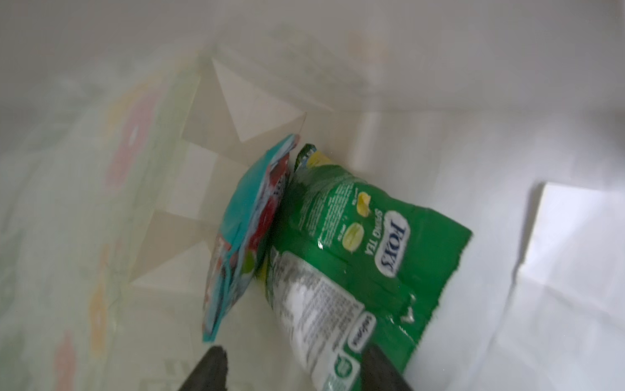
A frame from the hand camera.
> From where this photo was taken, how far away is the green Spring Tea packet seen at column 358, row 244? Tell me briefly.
165 millimeters or so.
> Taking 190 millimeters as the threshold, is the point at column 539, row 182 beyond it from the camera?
Nope
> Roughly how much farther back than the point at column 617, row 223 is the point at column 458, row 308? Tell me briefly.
Something like 31 millimeters.
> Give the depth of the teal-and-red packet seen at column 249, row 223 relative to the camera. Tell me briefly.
161 millimeters or so.
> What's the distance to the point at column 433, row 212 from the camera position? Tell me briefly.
Roughly 150 millimeters from the viewpoint.
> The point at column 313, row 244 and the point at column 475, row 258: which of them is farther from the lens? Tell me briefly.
The more distant is the point at column 313, row 244.
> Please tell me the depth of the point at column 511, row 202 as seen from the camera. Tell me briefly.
It's 149 millimeters away.
